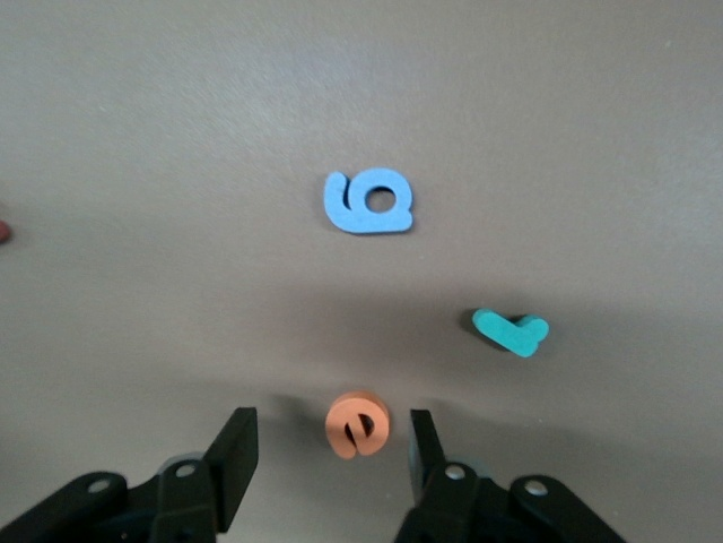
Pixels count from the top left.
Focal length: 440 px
- measured depth of the point at x=388, y=136: 168 millimeters
- measured depth of the point at x=458, y=519: 91 millimeters
- measured depth of the point at x=55, y=123: 173 millimeters
- measured depth of the point at x=674, y=457: 178 millimeters
- measured depth of the point at x=364, y=152: 169 millimeters
- measured depth of the point at x=332, y=325: 178 millimeters
